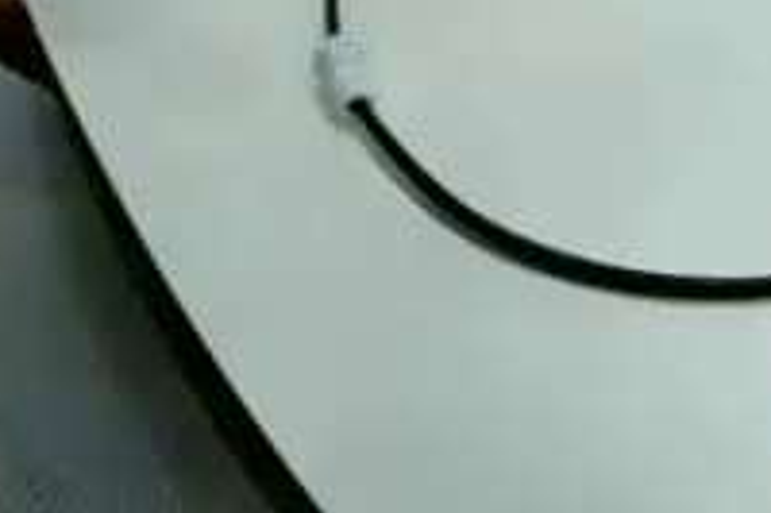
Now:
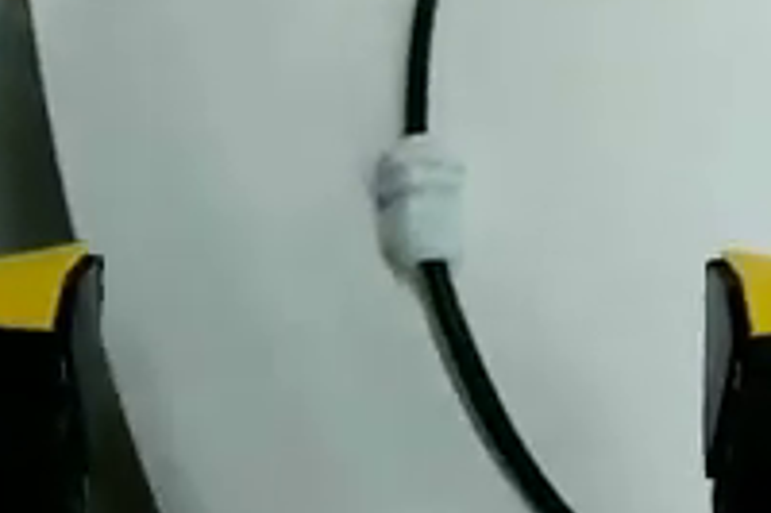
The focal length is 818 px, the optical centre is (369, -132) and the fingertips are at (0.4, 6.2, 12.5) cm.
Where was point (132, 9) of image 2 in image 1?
[133, 62]
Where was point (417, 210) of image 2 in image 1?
[341, 72]
